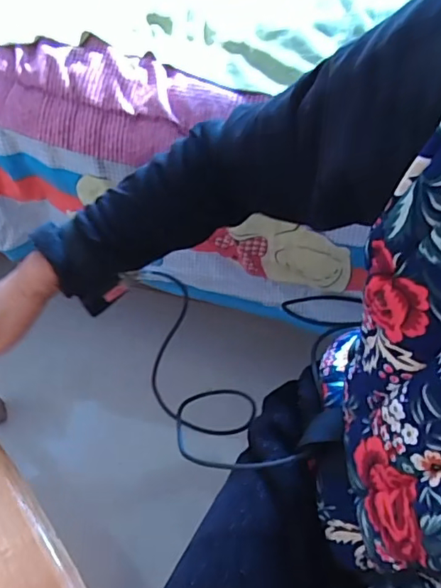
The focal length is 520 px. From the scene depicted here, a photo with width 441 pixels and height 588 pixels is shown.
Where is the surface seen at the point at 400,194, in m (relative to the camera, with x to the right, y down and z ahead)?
(0.071, -0.040, 0.224)

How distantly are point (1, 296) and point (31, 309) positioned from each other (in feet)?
0.097

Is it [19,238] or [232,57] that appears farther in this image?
[19,238]

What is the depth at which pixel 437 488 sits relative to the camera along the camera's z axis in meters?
0.247

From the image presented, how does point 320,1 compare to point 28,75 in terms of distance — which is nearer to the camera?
point 28,75

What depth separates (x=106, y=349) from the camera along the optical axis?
0.993m

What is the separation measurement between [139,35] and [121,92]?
3.84 inches

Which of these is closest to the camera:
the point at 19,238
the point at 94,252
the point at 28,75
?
the point at 94,252

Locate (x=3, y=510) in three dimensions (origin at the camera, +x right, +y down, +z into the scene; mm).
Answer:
(-182, 181, 404)

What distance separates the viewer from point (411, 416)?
0.257 meters

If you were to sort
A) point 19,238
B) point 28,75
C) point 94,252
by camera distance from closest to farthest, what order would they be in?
1. point 94,252
2. point 28,75
3. point 19,238

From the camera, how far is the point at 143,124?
533 mm

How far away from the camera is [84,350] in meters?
0.974

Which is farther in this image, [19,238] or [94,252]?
[19,238]

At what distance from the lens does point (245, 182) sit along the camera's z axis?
381 millimetres

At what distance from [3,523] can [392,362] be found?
1.092 feet

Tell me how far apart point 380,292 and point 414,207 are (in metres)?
0.050

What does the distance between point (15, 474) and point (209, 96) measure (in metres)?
0.409

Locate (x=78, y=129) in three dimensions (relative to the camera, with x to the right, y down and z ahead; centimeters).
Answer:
(-15.3, -17.2, 53.7)

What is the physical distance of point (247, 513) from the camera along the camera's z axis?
43.7 centimetres

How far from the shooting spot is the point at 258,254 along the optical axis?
25.54 inches

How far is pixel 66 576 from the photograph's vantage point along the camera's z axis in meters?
0.388

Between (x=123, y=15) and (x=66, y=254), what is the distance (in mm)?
428
